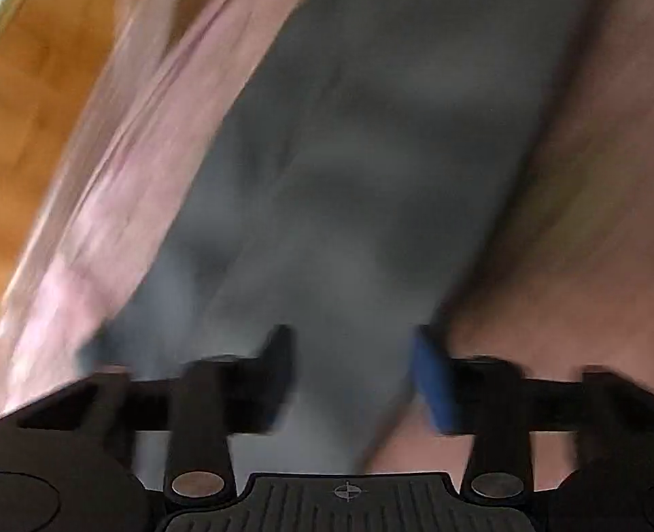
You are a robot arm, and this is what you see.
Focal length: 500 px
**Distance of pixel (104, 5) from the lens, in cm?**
49.2 centimeters

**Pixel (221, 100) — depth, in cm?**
40.4 centimeters

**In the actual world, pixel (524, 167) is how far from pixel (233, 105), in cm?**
25.6 centimeters

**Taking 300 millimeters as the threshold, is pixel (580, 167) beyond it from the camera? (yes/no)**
No

